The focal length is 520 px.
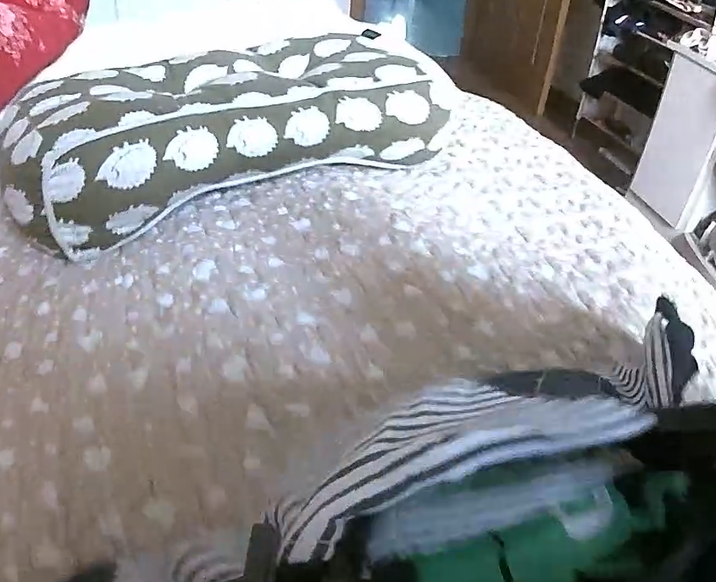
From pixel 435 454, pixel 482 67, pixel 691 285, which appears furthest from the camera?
pixel 482 67

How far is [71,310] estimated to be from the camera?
32.3cm

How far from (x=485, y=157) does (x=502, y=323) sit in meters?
0.28

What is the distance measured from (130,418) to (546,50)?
2647mm

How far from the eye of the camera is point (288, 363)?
30.1cm

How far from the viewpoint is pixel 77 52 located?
2.992ft

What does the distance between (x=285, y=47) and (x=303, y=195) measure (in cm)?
19.8

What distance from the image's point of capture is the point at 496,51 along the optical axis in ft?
8.98

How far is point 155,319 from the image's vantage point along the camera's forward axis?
324mm

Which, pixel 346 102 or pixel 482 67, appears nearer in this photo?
pixel 346 102

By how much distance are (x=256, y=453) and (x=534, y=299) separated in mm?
238

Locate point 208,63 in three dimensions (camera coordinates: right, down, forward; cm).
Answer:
(-13.4, -22.6, 45.7)

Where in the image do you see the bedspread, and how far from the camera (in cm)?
[131,360], 29.4 cm

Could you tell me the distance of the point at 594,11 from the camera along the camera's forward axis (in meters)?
1.96

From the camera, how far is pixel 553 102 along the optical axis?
240.8 cm

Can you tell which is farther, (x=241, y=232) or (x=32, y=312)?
(x=241, y=232)

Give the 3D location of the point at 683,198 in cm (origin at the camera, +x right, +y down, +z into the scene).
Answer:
(106.5, -35.8, 146.2)

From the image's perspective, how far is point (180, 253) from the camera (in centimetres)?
37.3
